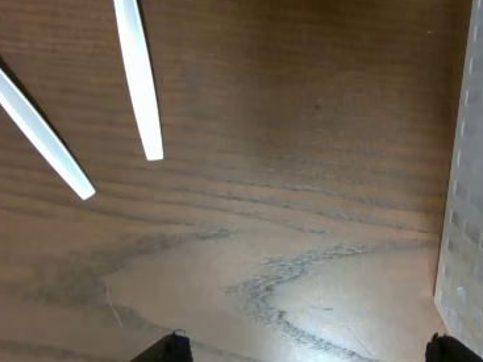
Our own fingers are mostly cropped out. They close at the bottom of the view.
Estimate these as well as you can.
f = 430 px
Input: Give me the range from the camera to the white handle at (130, 28). Roughly is fine.
Output: 19 cm.
Input: Is the target, the white handle at (130, 28), left or right of where the fingers are?
Output: Left.
Input: In the wrist camera's image, what's the vertical gap between the white handle at (130, 28) and the gripper's pointing direction? Roughly is fine.
Output: Up 6 cm.
